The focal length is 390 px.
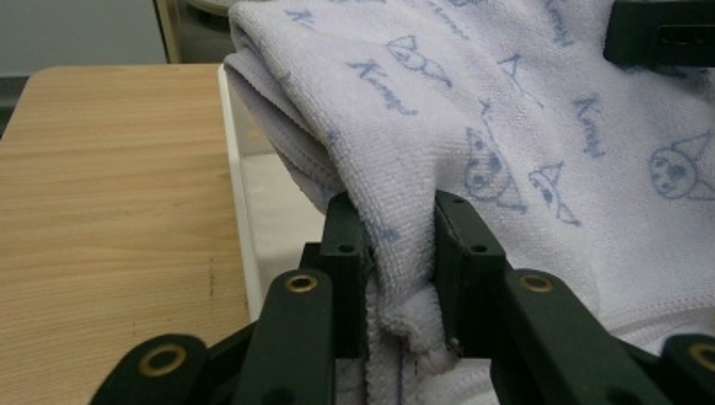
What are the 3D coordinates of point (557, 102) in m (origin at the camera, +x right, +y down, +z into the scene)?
(0.081, -0.041, 0.155)

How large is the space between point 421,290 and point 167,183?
0.882ft

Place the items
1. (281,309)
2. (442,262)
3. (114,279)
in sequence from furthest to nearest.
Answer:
(114,279), (442,262), (281,309)

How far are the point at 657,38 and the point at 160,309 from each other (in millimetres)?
278

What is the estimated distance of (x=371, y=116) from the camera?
0.310 feet

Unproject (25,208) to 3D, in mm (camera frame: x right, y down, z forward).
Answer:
(-234, 4, 268)

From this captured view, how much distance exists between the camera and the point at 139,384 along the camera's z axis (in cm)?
5.2

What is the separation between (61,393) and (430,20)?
9.92 inches

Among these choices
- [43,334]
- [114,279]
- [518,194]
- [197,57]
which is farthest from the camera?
[197,57]

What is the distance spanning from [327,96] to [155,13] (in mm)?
1338

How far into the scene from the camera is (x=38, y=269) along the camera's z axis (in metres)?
0.240

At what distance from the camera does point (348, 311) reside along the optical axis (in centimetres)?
7.7

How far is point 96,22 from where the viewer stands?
43.44 inches

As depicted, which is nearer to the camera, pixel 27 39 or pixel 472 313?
pixel 472 313

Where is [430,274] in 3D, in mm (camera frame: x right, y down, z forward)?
(18, 17, 94)

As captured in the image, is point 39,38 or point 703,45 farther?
point 39,38

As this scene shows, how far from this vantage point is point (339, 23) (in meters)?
0.133

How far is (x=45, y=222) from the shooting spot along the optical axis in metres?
0.263

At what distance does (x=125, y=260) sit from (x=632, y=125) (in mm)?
289

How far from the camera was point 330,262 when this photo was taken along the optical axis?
0.244 ft

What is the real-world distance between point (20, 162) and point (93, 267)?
0.127 meters

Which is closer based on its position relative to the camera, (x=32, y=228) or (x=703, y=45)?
(x=703, y=45)

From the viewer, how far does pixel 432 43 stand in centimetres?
13.7
